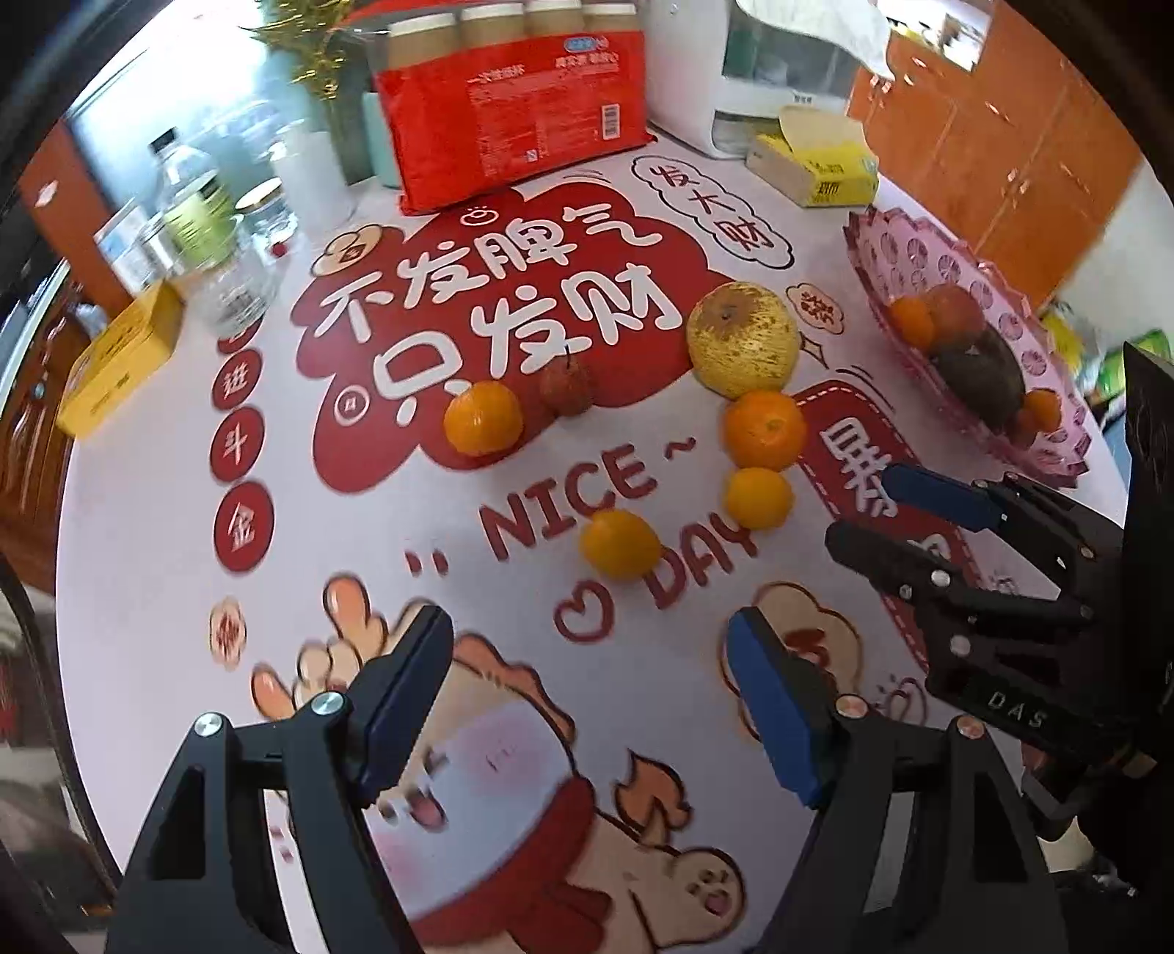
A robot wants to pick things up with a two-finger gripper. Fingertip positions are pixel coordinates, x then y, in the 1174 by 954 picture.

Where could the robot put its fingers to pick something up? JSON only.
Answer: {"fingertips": [[684, 359], [802, 365]]}

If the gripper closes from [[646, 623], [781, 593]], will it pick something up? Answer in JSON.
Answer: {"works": false, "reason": "misses"}

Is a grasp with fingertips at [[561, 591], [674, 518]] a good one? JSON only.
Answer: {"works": true}

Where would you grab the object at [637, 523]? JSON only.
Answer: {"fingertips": [[619, 503], [619, 602]]}

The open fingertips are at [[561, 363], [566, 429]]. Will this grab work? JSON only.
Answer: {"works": true}

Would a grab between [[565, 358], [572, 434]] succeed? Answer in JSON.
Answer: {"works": true}

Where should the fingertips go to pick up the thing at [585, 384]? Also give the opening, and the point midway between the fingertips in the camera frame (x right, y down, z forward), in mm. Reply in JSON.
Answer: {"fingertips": [[566, 352], [569, 443]], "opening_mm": 64, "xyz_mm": [-9, -59, 252]}

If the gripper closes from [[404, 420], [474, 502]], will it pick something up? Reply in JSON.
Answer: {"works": false, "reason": "slips"}

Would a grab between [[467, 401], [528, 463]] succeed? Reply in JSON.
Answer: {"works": true}

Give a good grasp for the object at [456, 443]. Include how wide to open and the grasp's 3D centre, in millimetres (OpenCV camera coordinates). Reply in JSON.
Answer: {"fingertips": [[437, 410], [541, 474]], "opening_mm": 74, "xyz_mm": [-53, -31, 238]}

